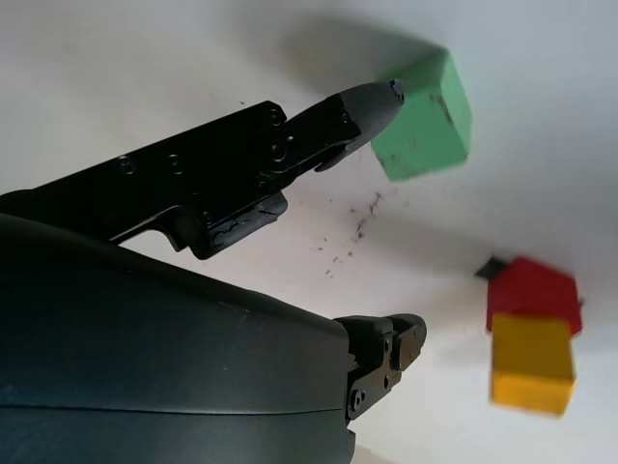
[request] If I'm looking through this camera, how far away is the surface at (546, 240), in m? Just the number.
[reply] 0.274
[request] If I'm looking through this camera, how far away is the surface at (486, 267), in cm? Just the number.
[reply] 31.1
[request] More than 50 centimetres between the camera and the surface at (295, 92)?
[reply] no
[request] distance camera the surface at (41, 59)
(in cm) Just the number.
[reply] 33.2
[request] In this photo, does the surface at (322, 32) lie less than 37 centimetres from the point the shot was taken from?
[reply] yes
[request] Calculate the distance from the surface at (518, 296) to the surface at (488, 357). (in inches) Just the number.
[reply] 6.1
